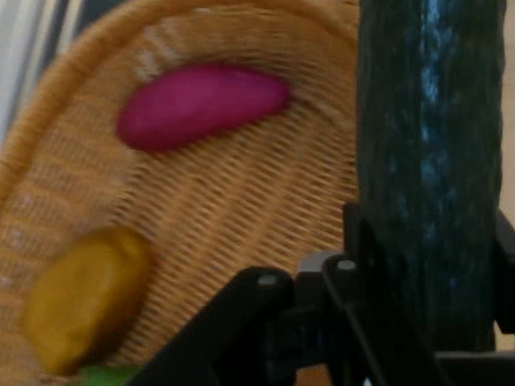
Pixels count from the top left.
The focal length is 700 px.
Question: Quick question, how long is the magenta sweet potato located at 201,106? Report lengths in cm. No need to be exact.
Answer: Best guess, 11 cm.

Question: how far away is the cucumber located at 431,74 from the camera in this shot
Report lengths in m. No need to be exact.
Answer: Somewhere near 0.14 m.

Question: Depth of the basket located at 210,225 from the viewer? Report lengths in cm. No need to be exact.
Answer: I'd estimate 43 cm.

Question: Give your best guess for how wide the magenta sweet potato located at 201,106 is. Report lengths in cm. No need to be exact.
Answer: 4 cm, roughly.

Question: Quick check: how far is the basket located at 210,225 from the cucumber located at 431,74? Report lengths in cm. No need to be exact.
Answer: It comes to 31 cm.

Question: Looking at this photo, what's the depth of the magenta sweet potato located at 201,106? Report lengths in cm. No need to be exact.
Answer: 41 cm.

